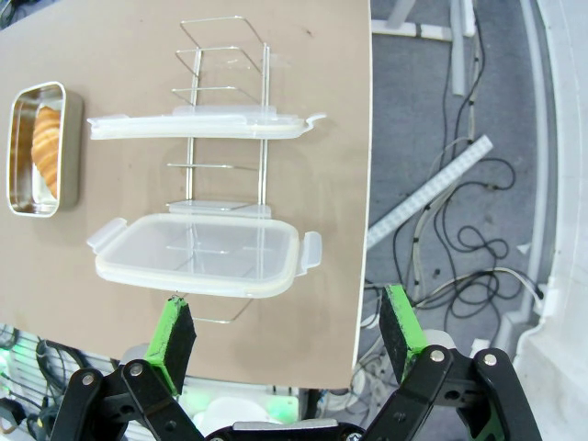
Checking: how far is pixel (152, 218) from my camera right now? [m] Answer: Roughly 0.379 metres from the viewpoint.
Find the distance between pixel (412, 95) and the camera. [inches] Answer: 46.4 inches or so.
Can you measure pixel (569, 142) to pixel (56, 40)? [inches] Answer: Around 64.6 inches.
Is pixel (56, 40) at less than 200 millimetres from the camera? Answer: No
